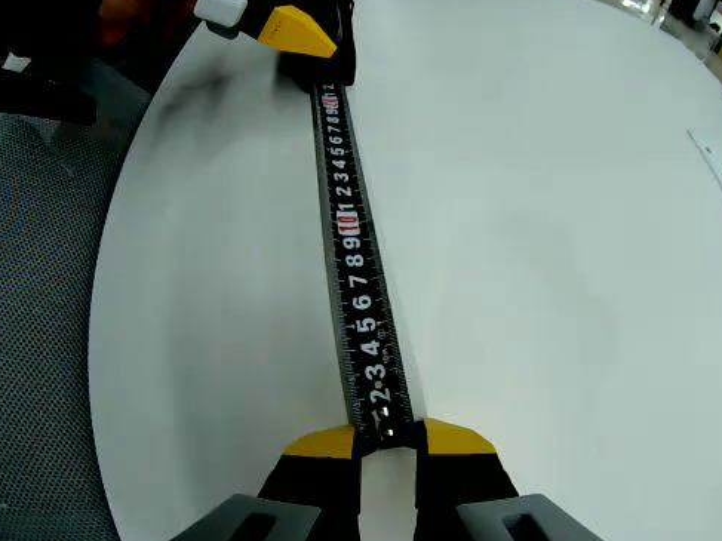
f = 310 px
The range from the camera to the case near (344, 61) is 189 mm.
The spot at (424, 326) appears at a camera distance of 141 mm.
The depth of the numbered blade near (355, 263) is 133 mm.
In camera coordinates, the spot at (427, 415) has a depth of 126 mm.
The z-distance from the camera to the spot at (343, 162) is 160 mm.
The range from the camera to the spot at (427, 231) is 157 mm.
Seen from the camera, the spot at (500, 242) lies at a depth of 152 mm.
